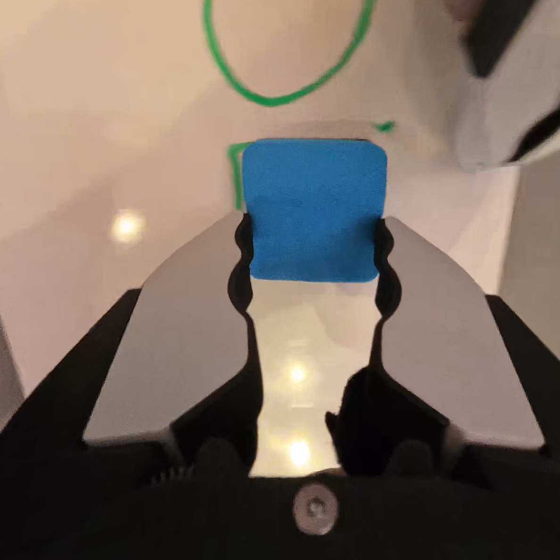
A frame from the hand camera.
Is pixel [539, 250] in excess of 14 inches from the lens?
nope
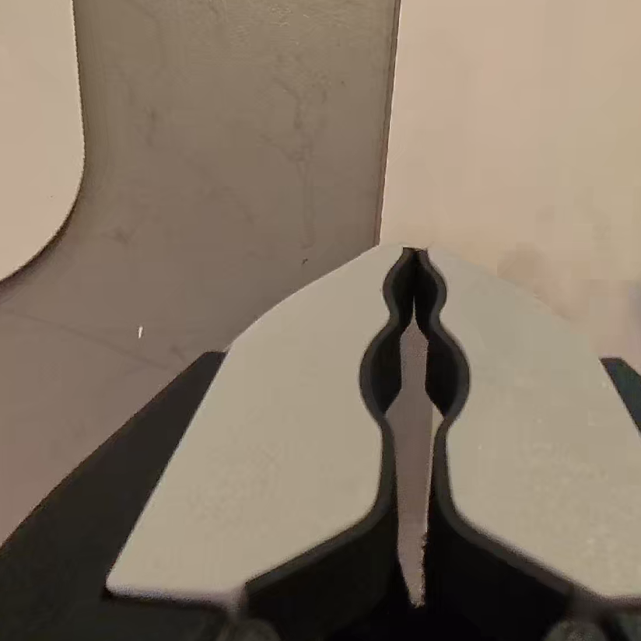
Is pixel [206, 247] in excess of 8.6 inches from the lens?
nope
